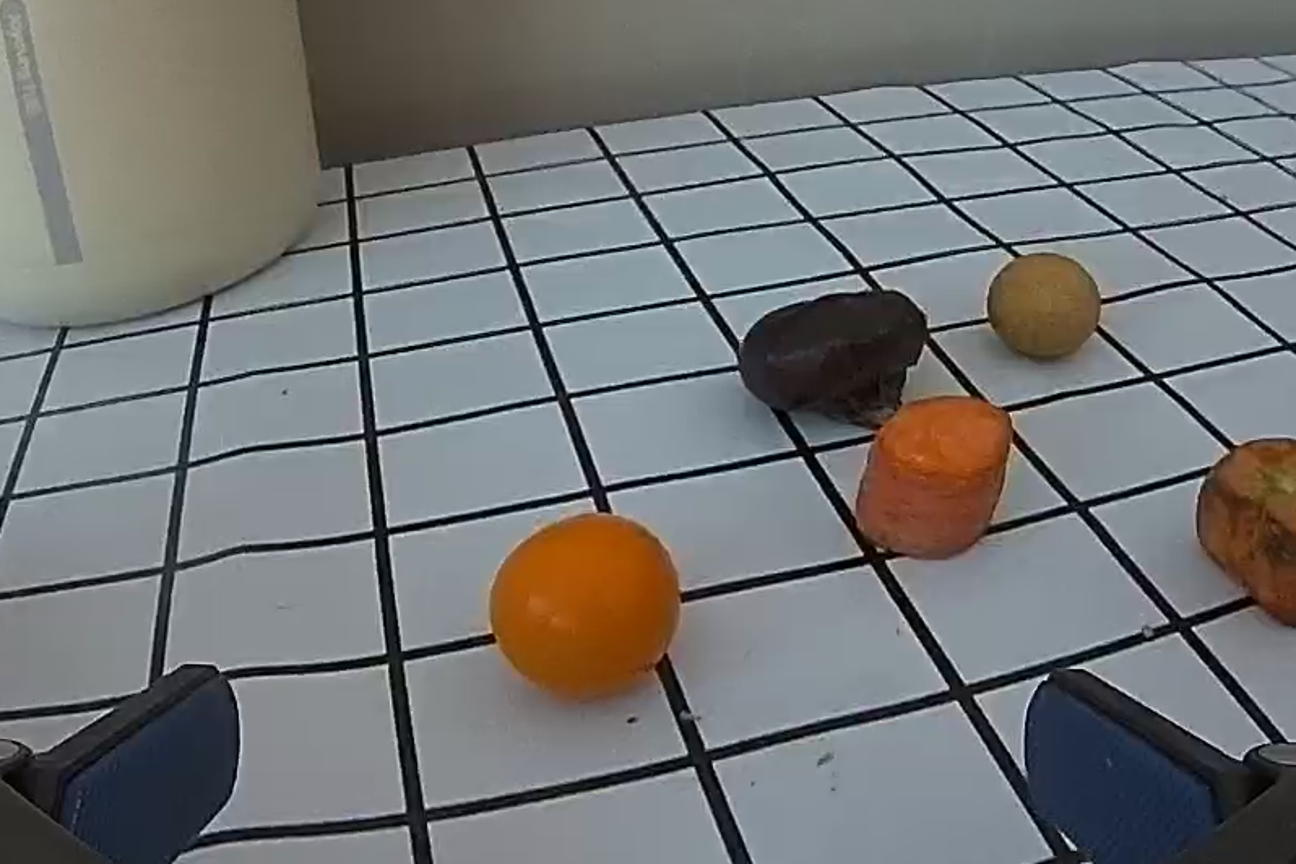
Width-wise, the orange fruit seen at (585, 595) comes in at 0.032 m.
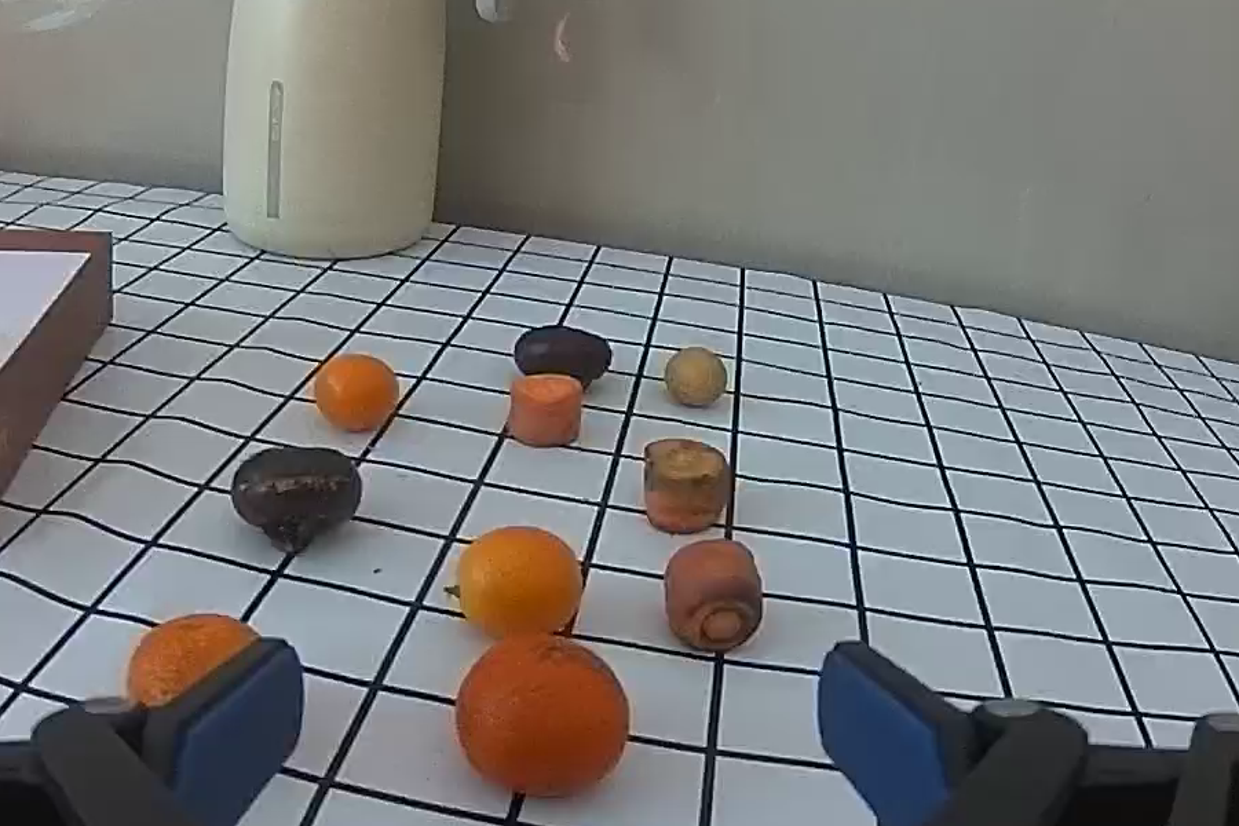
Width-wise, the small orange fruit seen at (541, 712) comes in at 0.042 m.
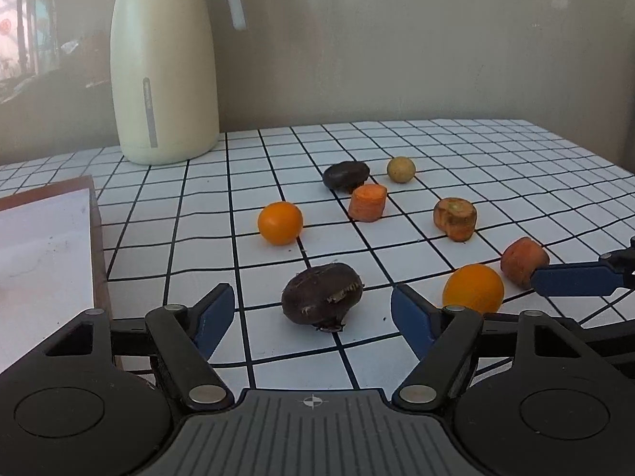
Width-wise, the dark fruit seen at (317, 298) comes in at 0.033 m.
